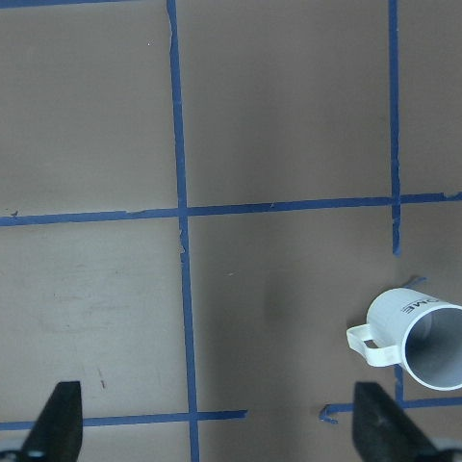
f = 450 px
Depth-wise, along the approach, the cup at (430, 336) lies in front of the fingers by 0.333m.
The side-to-side move that centers the gripper on the cup at (430, 336) is 0.266m right.
